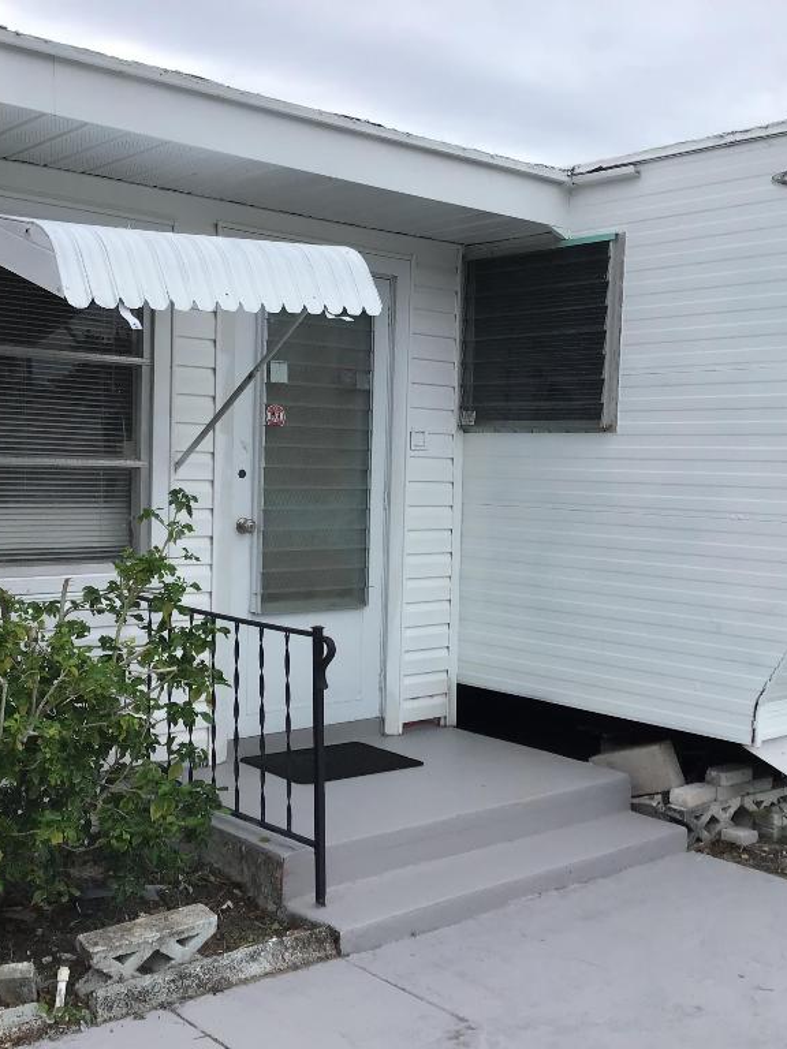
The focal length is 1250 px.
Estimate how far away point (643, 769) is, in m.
5.314
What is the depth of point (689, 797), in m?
5.141
